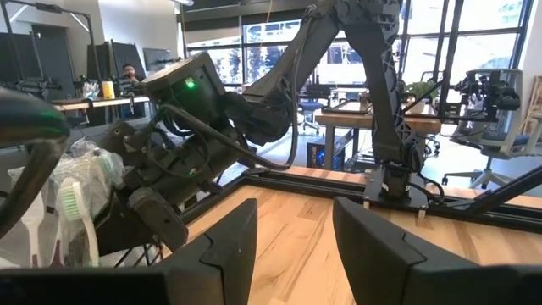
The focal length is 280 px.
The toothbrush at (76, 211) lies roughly 22.0 centimeters from the fingertips.
